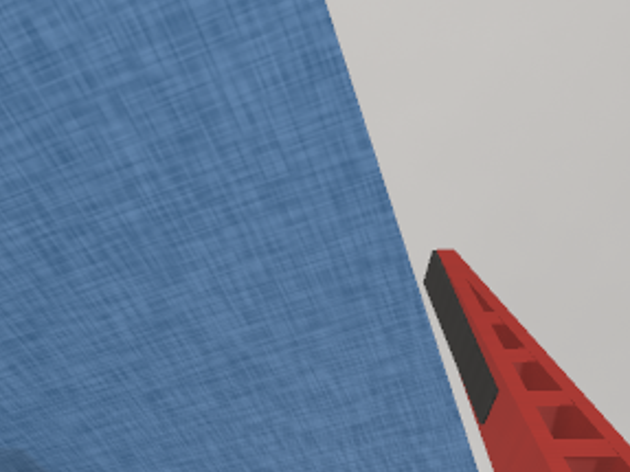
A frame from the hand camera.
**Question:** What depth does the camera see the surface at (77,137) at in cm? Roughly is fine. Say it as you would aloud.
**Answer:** seventeen centimetres

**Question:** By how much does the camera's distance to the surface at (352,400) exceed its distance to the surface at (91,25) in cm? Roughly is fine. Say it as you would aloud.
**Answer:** eleven centimetres

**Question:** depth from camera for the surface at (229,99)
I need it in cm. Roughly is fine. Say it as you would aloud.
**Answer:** seventeen centimetres

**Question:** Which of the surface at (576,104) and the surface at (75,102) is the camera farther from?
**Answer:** the surface at (576,104)

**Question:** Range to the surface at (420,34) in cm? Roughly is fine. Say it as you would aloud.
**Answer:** seventeen centimetres

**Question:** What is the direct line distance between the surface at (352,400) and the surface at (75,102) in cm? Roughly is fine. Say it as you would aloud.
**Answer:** fifteen centimetres

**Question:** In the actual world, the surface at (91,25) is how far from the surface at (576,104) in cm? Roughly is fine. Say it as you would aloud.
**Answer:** thirteen centimetres

